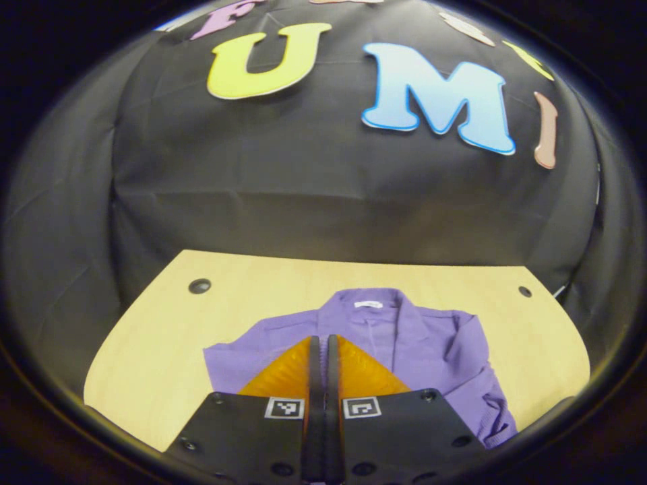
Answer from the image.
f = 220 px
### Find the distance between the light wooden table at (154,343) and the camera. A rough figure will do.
approximately 27 centimeters

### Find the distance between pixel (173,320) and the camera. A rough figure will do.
approximately 34 centimeters

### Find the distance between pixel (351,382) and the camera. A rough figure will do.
approximately 8 centimeters

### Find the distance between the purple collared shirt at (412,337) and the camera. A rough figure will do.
approximately 33 centimeters

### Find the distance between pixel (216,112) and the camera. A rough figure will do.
approximately 44 centimeters

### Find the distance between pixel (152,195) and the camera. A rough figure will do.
approximately 58 centimeters

